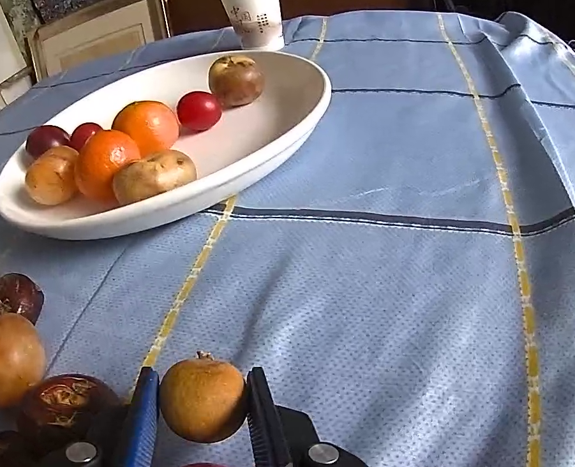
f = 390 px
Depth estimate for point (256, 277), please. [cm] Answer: about 18.1 cm
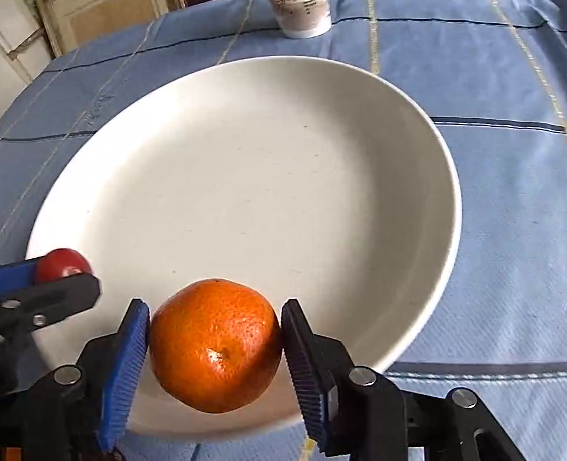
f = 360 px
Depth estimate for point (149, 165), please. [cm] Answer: about 25.0 cm
